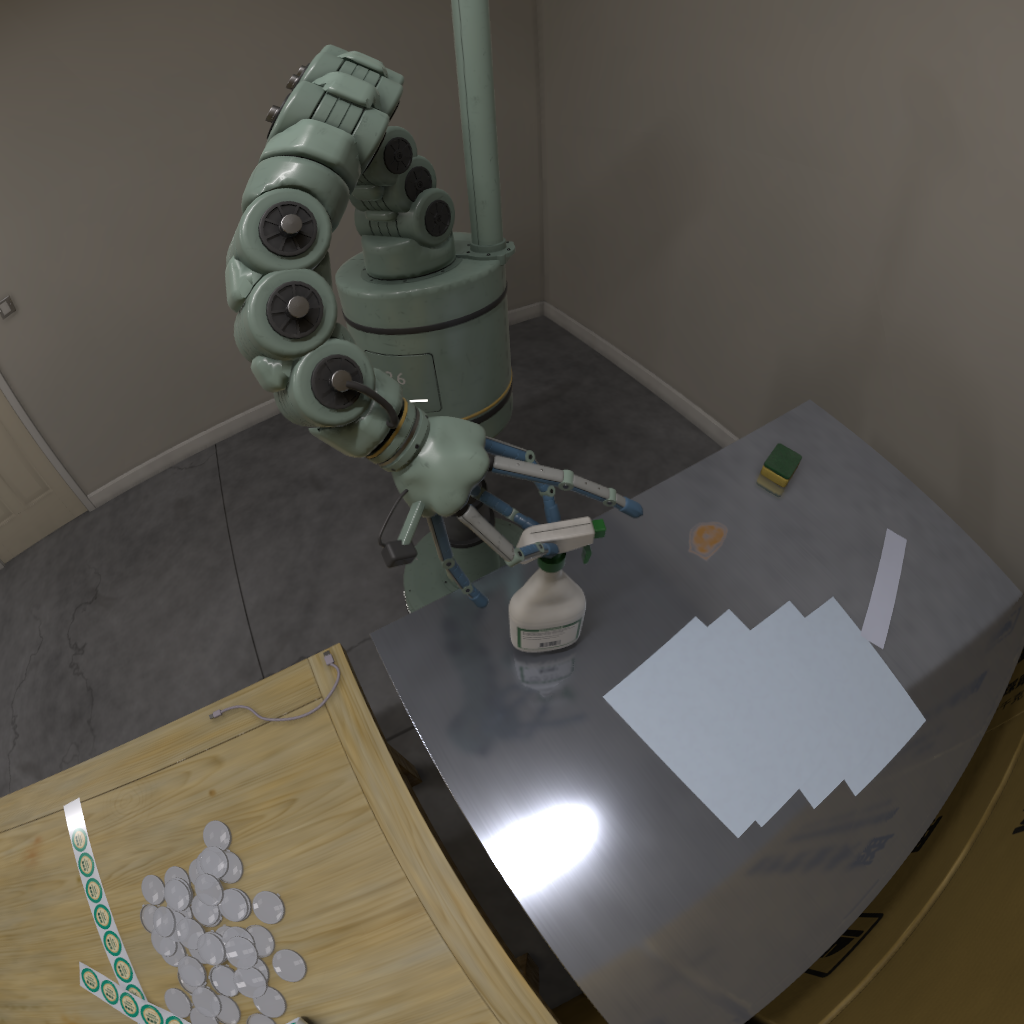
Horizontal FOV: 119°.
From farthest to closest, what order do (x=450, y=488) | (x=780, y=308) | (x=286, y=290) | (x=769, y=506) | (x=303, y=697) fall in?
(x=780, y=308)
(x=769, y=506)
(x=303, y=697)
(x=450, y=488)
(x=286, y=290)

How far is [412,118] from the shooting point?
1769 millimetres

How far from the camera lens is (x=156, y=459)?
218.8cm

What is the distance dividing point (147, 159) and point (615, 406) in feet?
8.12

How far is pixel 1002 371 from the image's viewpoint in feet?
2.83

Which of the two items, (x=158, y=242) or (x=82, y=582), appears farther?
(x=82, y=582)

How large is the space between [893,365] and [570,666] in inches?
56.34

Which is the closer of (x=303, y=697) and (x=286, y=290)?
(x=286, y=290)

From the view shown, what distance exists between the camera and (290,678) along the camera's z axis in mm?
748

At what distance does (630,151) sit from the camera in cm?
171.8

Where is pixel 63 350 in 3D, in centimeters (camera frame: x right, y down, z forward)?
(-209.1, -75.3, 153.9)

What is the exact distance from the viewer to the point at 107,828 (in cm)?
53.4

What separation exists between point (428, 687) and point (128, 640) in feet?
5.73

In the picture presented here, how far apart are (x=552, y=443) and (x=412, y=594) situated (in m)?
1.06

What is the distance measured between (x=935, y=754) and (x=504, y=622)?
794mm

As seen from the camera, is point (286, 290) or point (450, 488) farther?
point (450, 488)

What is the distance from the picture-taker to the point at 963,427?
41.53 inches

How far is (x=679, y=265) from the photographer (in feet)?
6.10

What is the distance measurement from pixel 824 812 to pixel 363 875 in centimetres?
67.1

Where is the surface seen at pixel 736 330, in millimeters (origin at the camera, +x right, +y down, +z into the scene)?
(910, -735, 1768)

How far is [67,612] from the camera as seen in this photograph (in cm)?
166.5

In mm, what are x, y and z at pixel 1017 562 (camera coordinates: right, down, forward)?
(1621, 162, 982)

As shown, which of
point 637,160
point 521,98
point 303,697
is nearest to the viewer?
point 303,697
